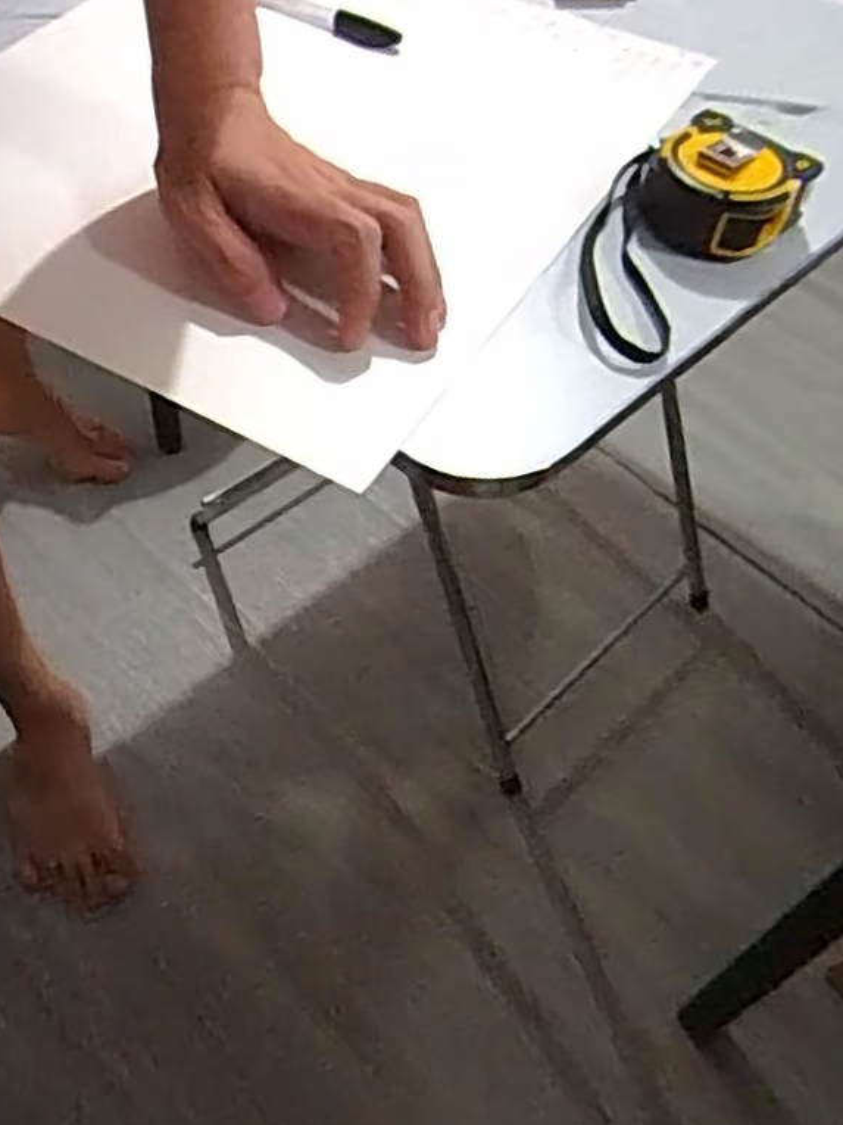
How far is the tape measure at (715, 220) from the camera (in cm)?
48.4
